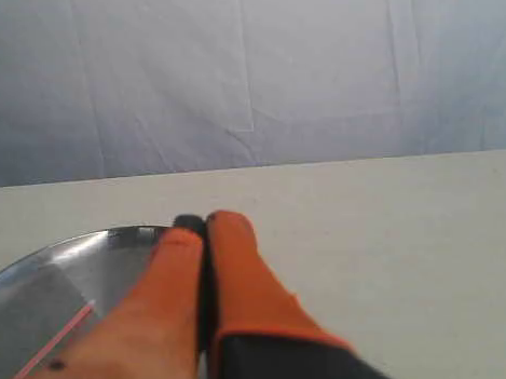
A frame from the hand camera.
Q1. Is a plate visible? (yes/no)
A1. yes

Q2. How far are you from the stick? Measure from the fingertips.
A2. Around 37.4 cm to the stick.

